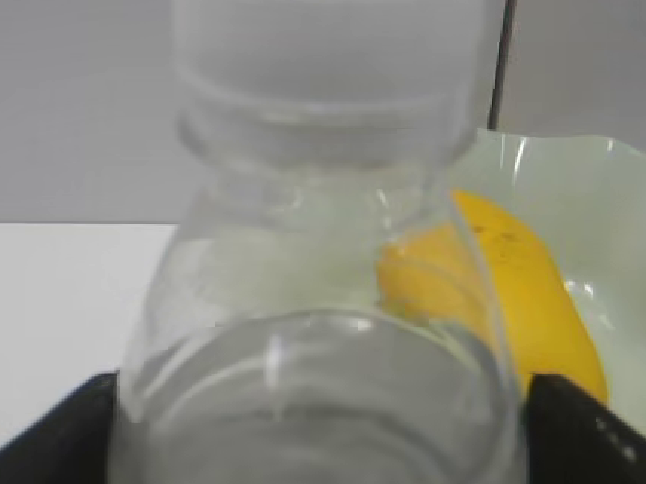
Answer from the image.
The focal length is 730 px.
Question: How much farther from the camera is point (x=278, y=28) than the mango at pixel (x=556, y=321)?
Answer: 7.7 cm

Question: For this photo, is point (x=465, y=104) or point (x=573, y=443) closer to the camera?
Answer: Point (x=573, y=443)

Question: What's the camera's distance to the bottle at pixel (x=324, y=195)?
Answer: 34.2 cm

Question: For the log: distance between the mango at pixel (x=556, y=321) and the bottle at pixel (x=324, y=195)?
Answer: 14.3 cm

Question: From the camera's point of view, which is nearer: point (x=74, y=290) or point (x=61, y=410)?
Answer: Point (x=61, y=410)

